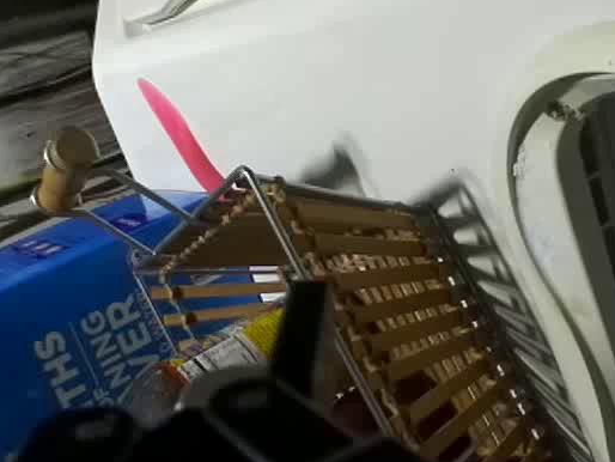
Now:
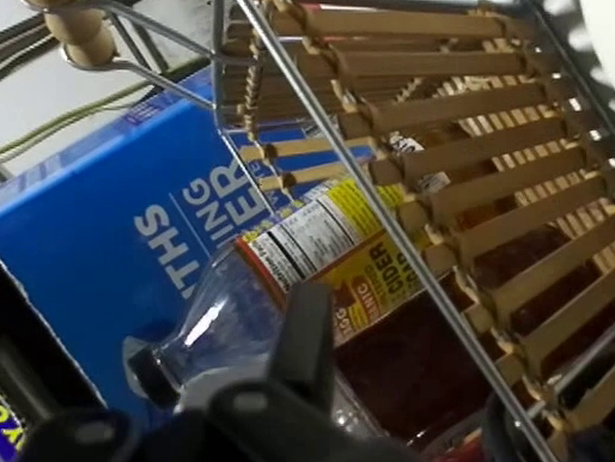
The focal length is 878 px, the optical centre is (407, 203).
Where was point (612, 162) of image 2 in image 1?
[474, 323]
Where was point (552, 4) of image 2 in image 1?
[445, 210]
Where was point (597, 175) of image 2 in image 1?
[468, 331]
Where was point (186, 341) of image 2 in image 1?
hidden
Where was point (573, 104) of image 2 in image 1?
[450, 281]
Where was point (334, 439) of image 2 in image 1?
on the gripper
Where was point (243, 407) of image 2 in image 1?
on the gripper
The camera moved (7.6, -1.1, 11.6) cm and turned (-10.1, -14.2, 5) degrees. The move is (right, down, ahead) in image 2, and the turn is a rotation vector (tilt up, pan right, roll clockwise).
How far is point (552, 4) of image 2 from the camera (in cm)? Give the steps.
Match in image 1: (445, 210)
Lens distortion: small
Corrected for the turn = (445, 210) rotated by (10.1, 14.2, -5) degrees = (666, 37)
Shift in x = 666 - 552 = 114 px
Pixels from centre = 666 - 407 = 259 px
Depth = (focal length * move right - pixels from centre * move ahead) / shift = (878 * 7.6 - 259 * 11.6) / 114 = (6672.8 - 3004.4) / 114 = 3668.4 / 114 = 32.2 cm
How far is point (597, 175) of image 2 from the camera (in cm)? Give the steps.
Match in image 1: (468, 331)
Lens distortion: small
Corrected for the turn = (468, 331) rotated by (10.1, 14.2, -5) degrees = (699, 161)
Shift in x = 699 - 597 = 102 px
Pixels from centre = 699 - 407 = 292 px
Depth = (focal length * move right - pixels from centre * move ahead) / shift = (878 * 7.6 - 292 * 11.6) / 102 = (6672.8 - 3387.2) / 102 = 3285.6 / 102 = 32.2 cm
